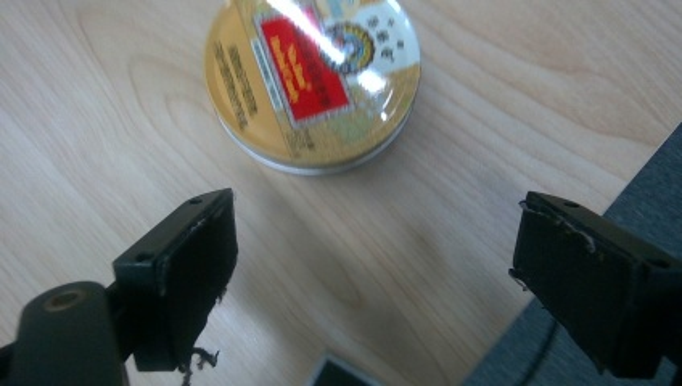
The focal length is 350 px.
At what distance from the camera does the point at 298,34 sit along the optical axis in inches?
4.52

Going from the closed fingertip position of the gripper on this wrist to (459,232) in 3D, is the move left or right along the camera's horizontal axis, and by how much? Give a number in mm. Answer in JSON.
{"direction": "right", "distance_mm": 35}

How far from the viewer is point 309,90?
0.368 feet

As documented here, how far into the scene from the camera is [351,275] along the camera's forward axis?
12.5cm

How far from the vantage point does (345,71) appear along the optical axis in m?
0.114

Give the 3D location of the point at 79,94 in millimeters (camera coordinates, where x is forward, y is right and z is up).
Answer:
(130, -98, 37)

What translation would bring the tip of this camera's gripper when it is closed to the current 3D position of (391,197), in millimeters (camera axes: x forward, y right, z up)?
(17, 10, 5)

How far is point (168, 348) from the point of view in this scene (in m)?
0.065

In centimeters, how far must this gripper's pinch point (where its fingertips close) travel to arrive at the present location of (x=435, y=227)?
3.1

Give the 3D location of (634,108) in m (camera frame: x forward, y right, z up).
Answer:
(0.141, 0.119, 0.034)

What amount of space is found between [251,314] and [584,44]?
0.556ft

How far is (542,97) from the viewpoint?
0.139 meters

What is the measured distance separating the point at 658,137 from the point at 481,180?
0.076 metres

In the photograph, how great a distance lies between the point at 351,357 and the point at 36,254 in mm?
115

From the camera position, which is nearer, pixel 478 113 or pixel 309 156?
pixel 309 156

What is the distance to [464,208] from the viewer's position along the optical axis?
131 mm

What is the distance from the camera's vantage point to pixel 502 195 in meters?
0.132

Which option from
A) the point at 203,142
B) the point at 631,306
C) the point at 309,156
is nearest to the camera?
the point at 631,306

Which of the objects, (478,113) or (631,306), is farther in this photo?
(478,113)

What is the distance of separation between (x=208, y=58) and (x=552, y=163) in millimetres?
131

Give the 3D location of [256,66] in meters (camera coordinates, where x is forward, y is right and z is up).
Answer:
(0.113, -0.027, 0.041)

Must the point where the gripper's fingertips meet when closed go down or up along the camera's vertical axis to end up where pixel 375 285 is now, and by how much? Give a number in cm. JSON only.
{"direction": "down", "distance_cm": 2.7}

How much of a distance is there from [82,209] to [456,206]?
0.135 metres

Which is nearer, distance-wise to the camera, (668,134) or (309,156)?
(309,156)

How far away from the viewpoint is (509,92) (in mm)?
139

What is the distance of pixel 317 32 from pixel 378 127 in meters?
0.038

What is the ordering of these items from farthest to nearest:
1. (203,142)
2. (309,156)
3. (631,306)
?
(203,142) → (309,156) → (631,306)
